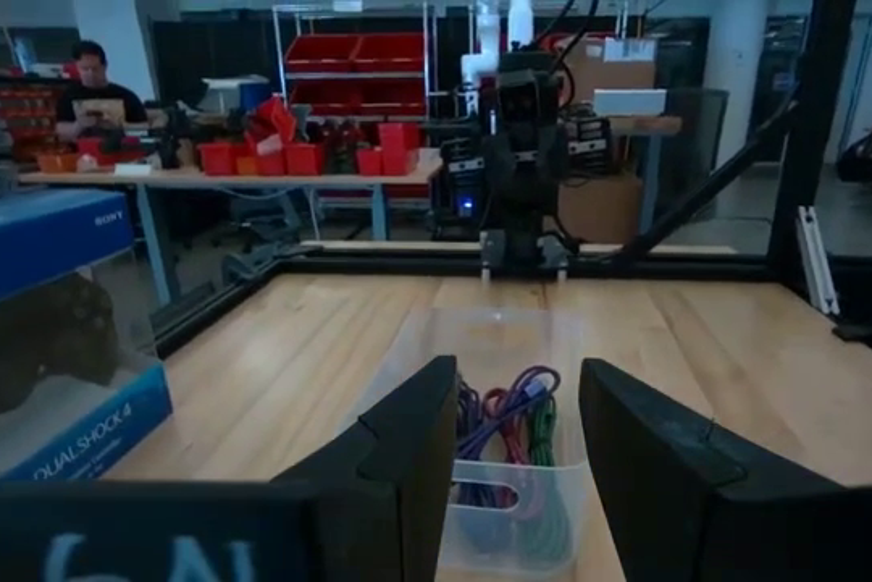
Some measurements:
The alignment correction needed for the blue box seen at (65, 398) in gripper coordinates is 11.3 inches to the left and 5.0 inches down.
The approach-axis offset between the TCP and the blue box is 8.0 inches.
